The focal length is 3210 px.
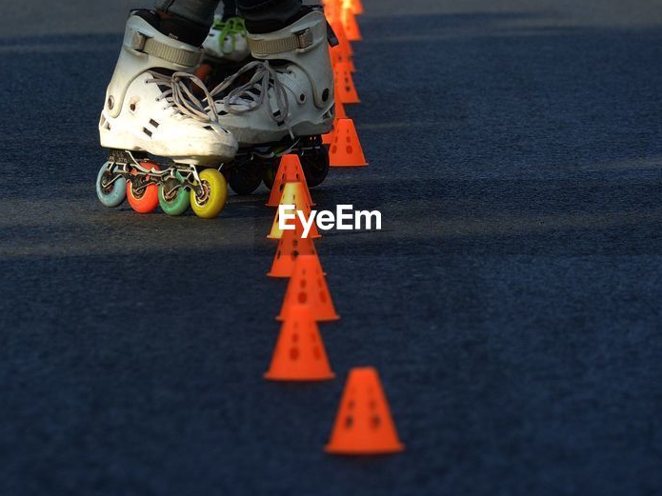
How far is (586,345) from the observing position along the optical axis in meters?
7.23

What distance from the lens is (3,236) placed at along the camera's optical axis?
9.22m

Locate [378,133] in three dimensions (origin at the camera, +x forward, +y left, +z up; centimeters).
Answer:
(1236, -18, 44)

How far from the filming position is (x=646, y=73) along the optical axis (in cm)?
1523

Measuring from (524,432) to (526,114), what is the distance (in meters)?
6.98

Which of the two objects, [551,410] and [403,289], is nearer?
[551,410]

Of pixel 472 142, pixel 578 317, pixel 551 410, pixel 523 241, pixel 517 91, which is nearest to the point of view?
pixel 551 410

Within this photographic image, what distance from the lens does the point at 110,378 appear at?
22.3 feet

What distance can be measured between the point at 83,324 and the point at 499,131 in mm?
4991

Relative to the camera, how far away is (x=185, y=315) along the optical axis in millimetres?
7713

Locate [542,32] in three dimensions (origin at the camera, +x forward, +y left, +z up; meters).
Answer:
(18.01, -1.19, 1.21)

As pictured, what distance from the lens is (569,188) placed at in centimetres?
1042

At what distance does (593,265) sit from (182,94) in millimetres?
1529

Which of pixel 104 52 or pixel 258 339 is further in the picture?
pixel 104 52

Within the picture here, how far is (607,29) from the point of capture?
18.3m

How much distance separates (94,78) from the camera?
14999 mm

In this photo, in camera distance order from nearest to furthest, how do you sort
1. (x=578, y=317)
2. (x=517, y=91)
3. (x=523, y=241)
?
1. (x=578, y=317)
2. (x=523, y=241)
3. (x=517, y=91)

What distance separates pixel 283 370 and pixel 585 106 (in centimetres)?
690

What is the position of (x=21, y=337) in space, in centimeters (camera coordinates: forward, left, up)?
(736, 71, -20)

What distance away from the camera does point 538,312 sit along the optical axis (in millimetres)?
7728

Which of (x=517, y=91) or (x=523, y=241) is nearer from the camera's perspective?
(x=523, y=241)

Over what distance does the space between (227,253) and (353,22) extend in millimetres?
8828

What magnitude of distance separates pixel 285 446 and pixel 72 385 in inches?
32.3
